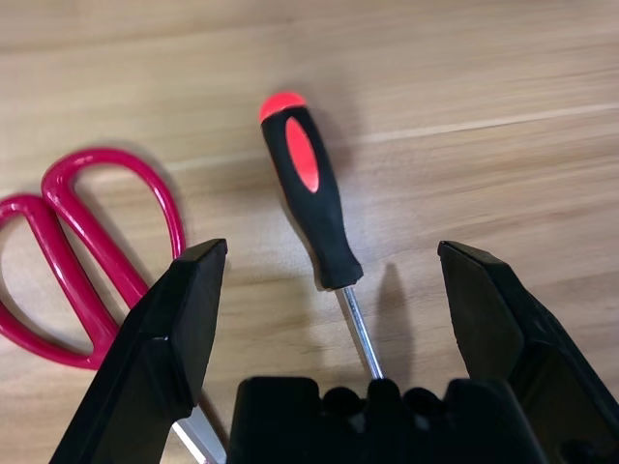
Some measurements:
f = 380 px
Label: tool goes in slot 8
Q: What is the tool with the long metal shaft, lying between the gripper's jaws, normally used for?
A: Turning screws
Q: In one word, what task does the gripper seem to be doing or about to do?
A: Grasping
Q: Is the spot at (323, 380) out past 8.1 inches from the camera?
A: Nope.
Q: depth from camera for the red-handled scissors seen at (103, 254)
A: The depth is 6.4 inches.
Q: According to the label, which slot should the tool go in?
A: The tool should go in slot 8.
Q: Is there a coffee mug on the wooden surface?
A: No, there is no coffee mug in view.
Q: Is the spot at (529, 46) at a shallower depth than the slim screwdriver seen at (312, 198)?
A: Nope.
